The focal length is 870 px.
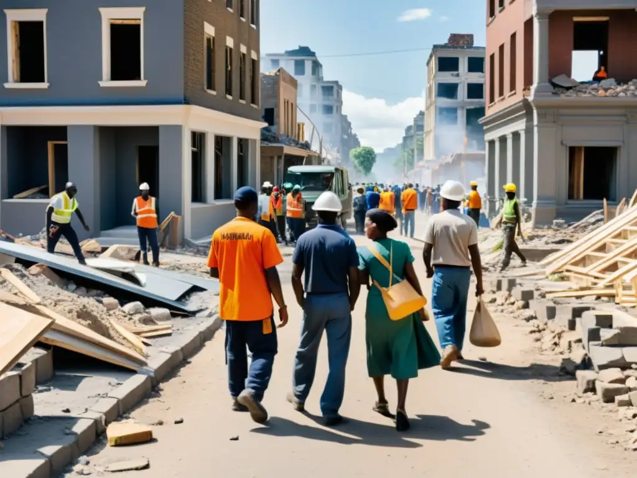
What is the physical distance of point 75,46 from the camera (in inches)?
933

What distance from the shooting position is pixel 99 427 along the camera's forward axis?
6.61 metres

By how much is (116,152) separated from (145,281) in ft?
42.9

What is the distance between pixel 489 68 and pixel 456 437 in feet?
105

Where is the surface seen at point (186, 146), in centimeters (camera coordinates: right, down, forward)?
(-357, -250, 2358)

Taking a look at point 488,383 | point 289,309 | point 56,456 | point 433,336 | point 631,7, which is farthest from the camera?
point 631,7

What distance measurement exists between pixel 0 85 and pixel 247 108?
33.3ft

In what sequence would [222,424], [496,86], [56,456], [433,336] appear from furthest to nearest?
[496,86], [433,336], [222,424], [56,456]

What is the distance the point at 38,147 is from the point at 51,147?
1.35ft

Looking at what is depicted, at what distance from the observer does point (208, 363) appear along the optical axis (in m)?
9.61

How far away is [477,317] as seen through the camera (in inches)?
354

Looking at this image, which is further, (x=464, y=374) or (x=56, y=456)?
(x=464, y=374)

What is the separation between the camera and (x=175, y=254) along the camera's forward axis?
70.3 feet

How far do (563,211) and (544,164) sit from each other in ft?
5.42

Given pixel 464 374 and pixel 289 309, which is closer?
pixel 464 374

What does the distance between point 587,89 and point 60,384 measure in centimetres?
2316

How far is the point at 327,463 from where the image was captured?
5.97 meters

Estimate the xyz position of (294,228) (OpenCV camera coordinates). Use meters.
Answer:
(-0.65, -0.28, 23.80)

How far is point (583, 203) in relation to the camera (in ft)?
91.8

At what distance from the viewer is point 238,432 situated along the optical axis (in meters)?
6.78

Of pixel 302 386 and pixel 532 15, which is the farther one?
pixel 532 15

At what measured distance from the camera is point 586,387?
802 centimetres

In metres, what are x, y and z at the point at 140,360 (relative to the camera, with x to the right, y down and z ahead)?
(-1.75, 1.19, 8.55)
